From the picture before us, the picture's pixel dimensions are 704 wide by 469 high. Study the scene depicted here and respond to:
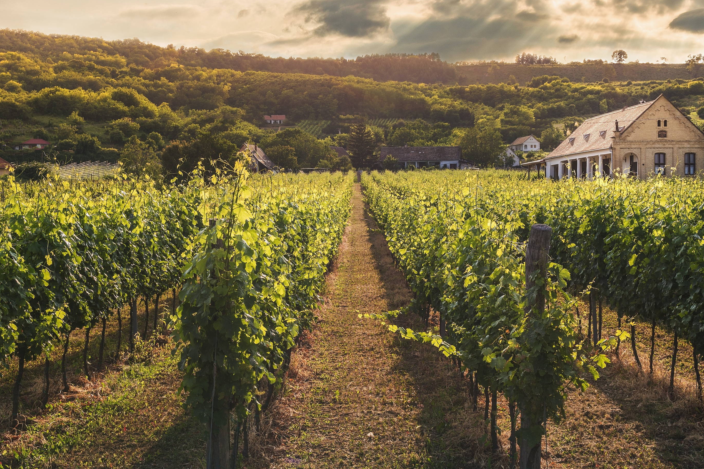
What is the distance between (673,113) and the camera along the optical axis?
34215 mm

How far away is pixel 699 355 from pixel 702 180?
11.9 meters

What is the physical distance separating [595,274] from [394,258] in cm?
657

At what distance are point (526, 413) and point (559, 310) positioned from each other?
876 mm

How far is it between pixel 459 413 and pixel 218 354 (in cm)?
311

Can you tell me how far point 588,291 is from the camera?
4.13 m

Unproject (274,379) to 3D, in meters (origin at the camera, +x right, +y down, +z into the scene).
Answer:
(-0.66, 1.23, 3.90)

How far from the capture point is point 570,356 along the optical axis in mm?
3488

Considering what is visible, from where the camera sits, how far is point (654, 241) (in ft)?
19.1

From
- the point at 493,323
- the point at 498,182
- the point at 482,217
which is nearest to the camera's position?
the point at 493,323

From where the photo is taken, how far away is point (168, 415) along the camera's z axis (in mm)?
5523

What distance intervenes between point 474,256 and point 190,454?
3.66 m

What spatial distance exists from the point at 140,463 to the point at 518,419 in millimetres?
4226

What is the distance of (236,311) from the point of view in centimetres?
369

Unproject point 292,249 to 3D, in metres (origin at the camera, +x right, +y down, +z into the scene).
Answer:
(-0.93, 0.23, 7.23)

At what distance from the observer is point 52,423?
5220 mm

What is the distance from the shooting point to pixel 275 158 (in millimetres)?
67719

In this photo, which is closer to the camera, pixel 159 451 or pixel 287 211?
pixel 159 451

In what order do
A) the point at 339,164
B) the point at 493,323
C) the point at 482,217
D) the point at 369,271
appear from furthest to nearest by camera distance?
1. the point at 339,164
2. the point at 369,271
3. the point at 482,217
4. the point at 493,323

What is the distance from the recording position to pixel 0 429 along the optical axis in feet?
16.9

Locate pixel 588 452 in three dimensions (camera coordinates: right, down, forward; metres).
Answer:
(2.41, 2.22, 4.64)

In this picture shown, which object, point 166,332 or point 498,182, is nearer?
point 166,332

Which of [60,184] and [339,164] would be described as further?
[339,164]
